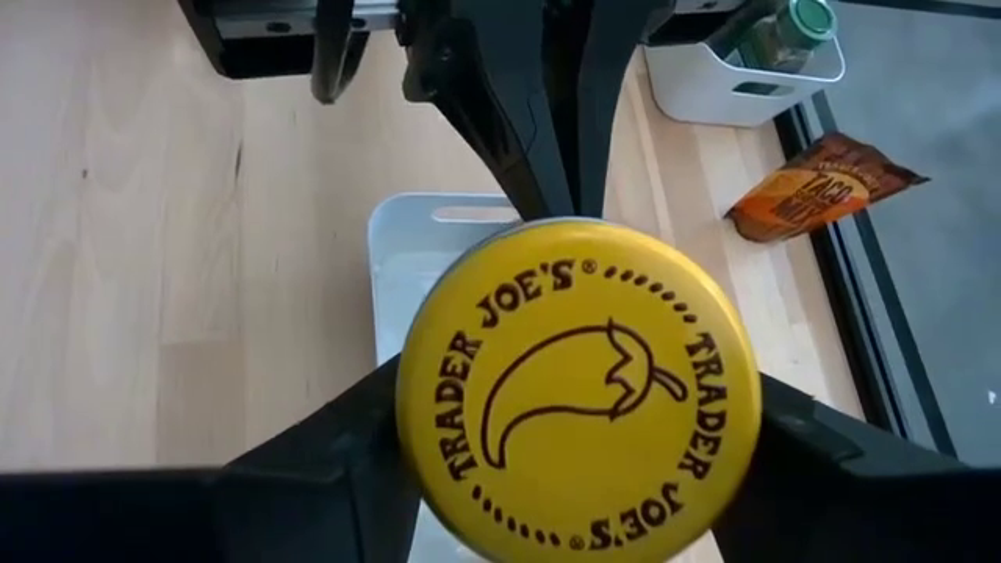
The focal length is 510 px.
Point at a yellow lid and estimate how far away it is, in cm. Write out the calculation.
Pixel: (579, 391)
Opposite edges: (397, 392), (759, 388)
Span in pixels = √((759 - 397)² + (392 - 388)²) = 362 px
Physical span ≈ 4.5 cm
Depth = focal length · physical span / span in pixels = 510 · 4.5 / 362 = 6.3 cm
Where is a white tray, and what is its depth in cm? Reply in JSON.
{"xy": [426, 225], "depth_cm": 31.5}
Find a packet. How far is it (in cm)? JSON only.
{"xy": [842, 174], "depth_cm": 36.4}
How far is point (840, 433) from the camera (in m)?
0.068
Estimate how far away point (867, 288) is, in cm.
44.4
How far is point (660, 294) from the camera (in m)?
0.063
